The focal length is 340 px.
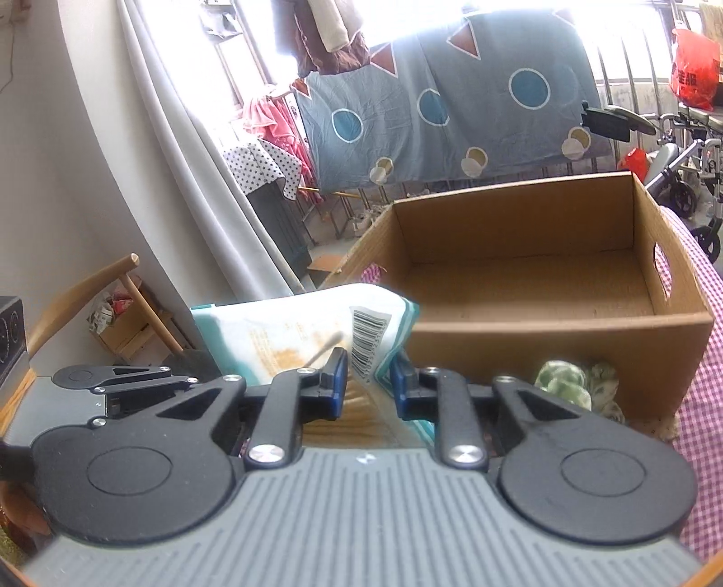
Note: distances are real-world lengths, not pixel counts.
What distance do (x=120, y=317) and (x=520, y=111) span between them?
2.16m

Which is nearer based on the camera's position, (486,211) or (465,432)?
(465,432)

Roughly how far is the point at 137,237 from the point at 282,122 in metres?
1.55

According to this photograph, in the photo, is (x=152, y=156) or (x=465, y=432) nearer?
(x=465, y=432)

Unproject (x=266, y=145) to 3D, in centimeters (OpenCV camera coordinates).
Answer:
(-55.3, -76.2, 173.4)

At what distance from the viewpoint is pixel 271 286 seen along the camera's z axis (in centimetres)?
137.9

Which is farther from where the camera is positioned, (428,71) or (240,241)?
(428,71)

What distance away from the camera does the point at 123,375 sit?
179mm

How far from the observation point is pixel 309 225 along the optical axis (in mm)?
2274

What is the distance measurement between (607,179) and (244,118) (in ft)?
8.17

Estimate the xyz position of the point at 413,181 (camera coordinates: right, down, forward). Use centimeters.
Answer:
(30.2, -62.5, 204.4)

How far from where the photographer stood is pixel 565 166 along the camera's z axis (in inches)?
62.88

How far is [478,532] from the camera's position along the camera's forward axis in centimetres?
4.1

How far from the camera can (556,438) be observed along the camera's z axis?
6.1 cm

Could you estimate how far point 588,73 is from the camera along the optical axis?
116.0 centimetres

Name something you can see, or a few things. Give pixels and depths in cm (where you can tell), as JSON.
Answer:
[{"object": "box", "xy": [542, 348], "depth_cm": 21.9}, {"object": "pack", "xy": [280, 334]}]

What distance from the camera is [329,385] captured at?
106mm

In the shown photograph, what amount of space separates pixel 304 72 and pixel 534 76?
1177mm
